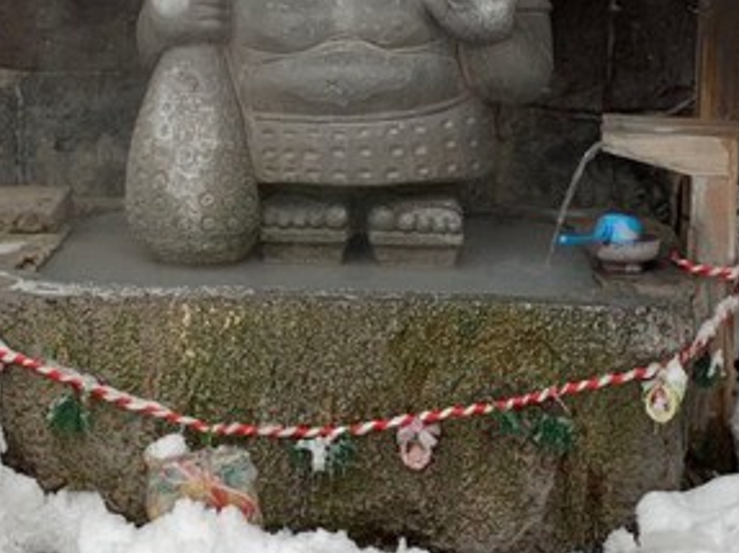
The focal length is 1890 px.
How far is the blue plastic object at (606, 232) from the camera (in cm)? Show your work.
Endpoints: (559, 231), (645, 231)
Physical size ≈ 23.7 cm
Apparent size = 645 - 559 = 86 px
Depth = focal length * physical size / apparent size = 1890 * 23.7 / 86 = 520.8 cm
